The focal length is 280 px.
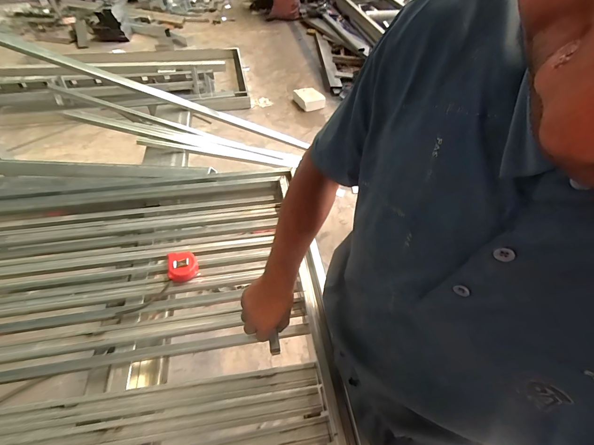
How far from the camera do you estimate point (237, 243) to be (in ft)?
2.516

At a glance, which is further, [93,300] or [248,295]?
[93,300]

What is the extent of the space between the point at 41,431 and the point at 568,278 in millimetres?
762

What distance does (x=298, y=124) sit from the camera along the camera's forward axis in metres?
2.591

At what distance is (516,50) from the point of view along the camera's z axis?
0.180 m

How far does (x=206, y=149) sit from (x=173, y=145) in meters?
0.122

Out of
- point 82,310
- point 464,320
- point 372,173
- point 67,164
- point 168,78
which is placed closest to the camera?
point 464,320

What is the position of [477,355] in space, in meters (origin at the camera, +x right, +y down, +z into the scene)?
(0.147, 0.108, 0.230)

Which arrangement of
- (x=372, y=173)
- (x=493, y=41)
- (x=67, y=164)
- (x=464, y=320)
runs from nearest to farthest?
(x=493, y=41)
(x=464, y=320)
(x=372, y=173)
(x=67, y=164)

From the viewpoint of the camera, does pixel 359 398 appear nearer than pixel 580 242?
No

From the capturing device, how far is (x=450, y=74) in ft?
0.696

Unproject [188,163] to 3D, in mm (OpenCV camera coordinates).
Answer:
(-419, -230, 1094)

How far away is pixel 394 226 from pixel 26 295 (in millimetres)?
825

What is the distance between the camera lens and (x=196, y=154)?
3.674 feet

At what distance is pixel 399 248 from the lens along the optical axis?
0.871 ft

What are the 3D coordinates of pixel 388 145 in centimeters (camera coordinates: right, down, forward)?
(8.9, -7.5, 27.6)

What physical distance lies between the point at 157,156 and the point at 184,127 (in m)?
0.186

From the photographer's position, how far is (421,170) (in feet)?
0.775

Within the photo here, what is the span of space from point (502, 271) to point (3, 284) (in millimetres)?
963

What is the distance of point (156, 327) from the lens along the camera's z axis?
2.008 ft

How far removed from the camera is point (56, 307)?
637 millimetres

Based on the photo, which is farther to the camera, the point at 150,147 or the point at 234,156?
the point at 234,156

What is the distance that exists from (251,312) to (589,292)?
445 mm
